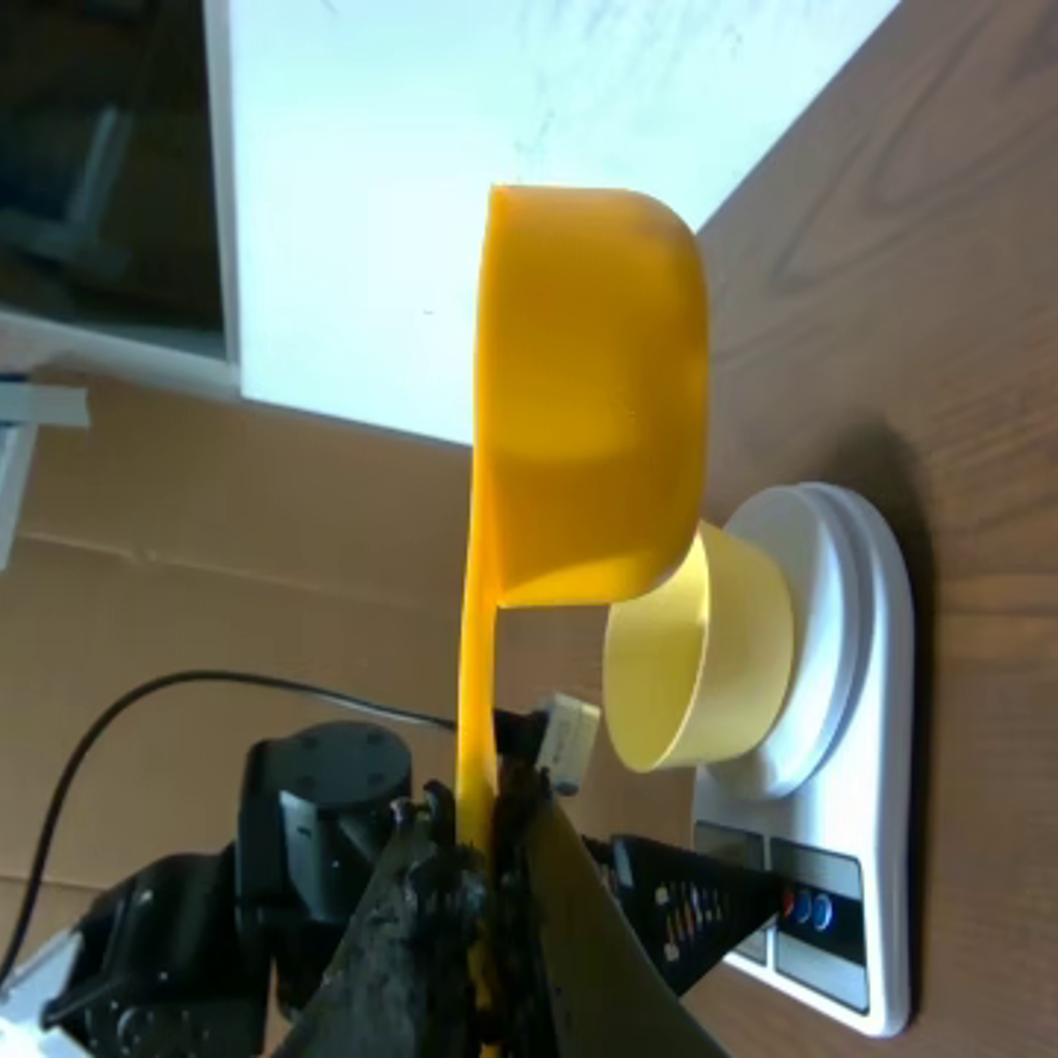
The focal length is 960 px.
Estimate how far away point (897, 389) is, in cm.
42.6
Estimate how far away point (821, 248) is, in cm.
52.1
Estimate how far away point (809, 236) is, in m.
0.54
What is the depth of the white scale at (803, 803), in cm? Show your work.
Actual span ≈ 21.2 cm
Edges: (801, 1000), (806, 485)
Apparent span = √((806 − 801)² + (1000 − 485)²) = 515 px
Distance from the camera = focal length × actual span ÷ apparent span = 960 × 21.2 ÷ 515 = 39.5 cm
